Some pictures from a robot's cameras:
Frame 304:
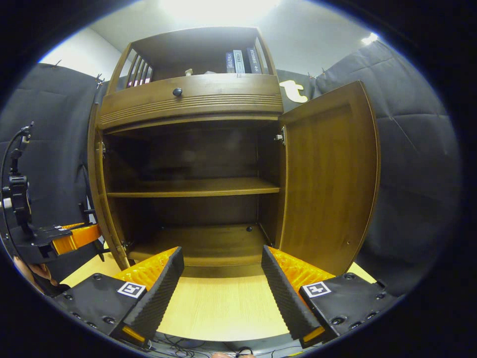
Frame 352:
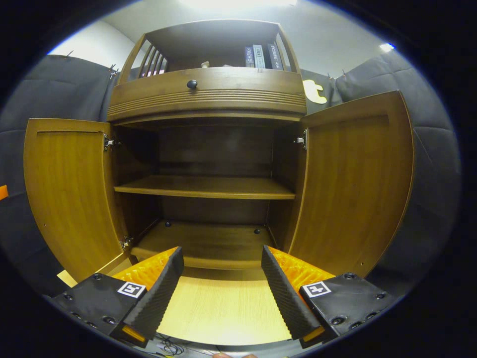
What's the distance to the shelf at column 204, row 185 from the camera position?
Maybe 48.0 cm.
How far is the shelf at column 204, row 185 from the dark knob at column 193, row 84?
Somewhere around 33.2 cm.
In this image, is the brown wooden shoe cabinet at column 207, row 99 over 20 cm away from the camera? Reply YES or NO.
YES
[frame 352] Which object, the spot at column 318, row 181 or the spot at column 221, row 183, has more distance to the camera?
The spot at column 221, row 183, by depth.
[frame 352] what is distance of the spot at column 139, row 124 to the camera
Around 40.2 cm.
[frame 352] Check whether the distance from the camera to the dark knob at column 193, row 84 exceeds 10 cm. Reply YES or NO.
YES
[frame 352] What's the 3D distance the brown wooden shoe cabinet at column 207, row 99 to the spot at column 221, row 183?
~31.6 cm
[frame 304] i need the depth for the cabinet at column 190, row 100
Maybe 36.9 cm.
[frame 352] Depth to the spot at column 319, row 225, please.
Close to 28.6 cm.
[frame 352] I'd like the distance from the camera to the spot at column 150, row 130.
About 59.6 cm from the camera.
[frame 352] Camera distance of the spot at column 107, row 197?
I'd say 35.5 cm.
